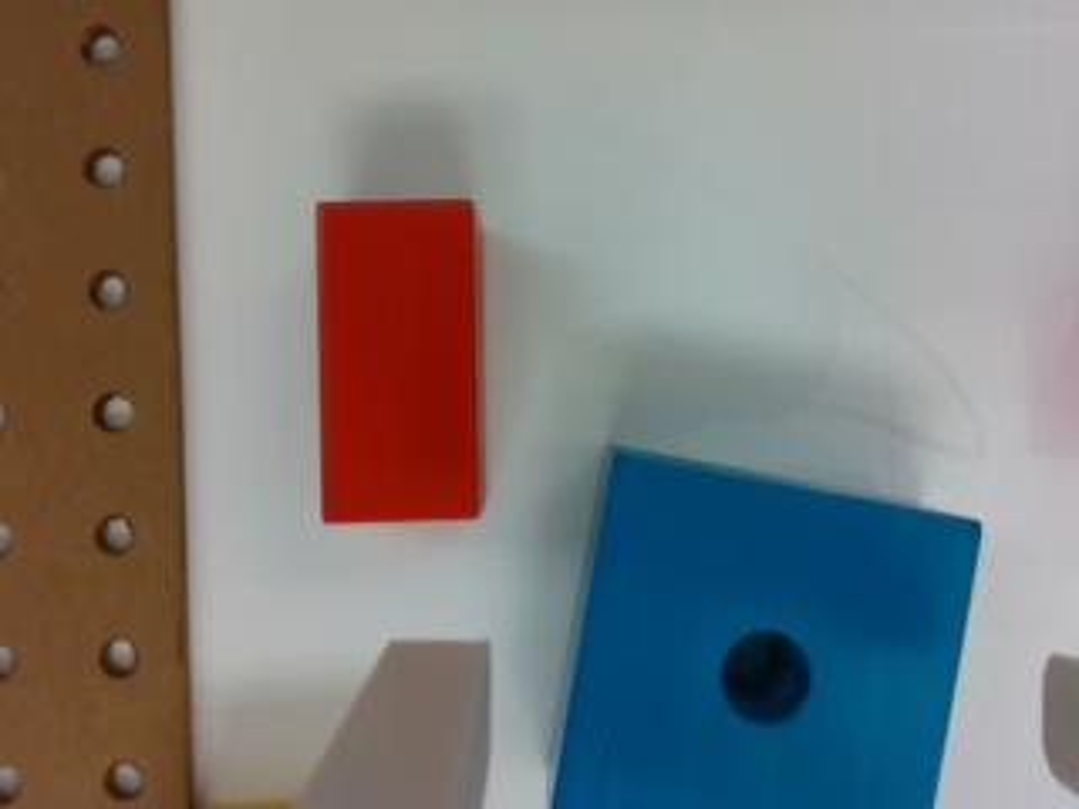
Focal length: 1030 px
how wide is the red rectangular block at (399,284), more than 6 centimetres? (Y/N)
N
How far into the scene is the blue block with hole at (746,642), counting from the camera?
20.5 centimetres
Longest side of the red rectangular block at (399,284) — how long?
5.7 centimetres
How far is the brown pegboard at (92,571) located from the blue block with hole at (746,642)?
13.2 centimetres
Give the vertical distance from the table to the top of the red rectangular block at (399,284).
2.8 centimetres
